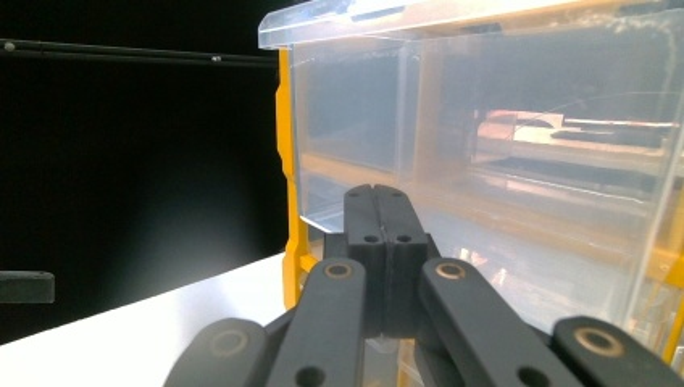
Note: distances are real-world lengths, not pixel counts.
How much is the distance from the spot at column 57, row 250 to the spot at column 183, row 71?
667 millimeters
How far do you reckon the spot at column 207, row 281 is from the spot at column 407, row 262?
482 millimeters
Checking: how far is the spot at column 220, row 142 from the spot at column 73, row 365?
1026 millimeters
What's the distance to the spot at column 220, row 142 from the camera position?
1293 millimeters
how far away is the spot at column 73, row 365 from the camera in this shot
348 millimeters
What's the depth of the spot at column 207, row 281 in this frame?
502 millimeters
